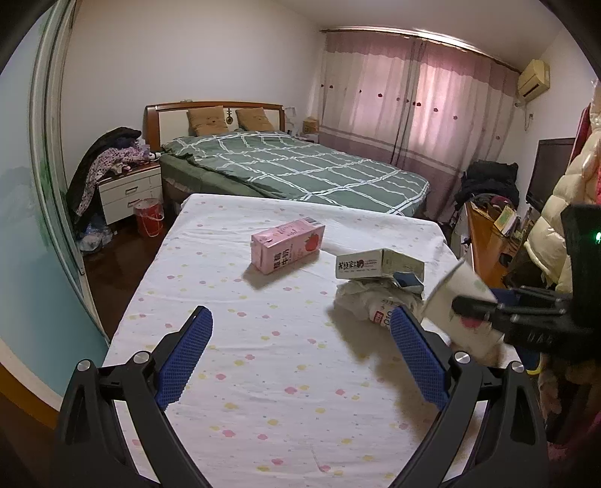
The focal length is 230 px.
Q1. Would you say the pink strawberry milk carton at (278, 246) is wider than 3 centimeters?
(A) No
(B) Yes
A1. B

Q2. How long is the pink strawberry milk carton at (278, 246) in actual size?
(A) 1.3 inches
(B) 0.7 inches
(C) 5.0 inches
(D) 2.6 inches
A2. C

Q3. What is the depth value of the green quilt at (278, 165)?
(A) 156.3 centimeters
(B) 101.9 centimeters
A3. A

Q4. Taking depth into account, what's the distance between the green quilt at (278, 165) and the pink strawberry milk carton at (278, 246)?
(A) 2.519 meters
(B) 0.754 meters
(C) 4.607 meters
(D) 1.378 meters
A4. D

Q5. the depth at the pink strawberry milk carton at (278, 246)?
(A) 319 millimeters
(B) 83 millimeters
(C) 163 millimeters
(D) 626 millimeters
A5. A

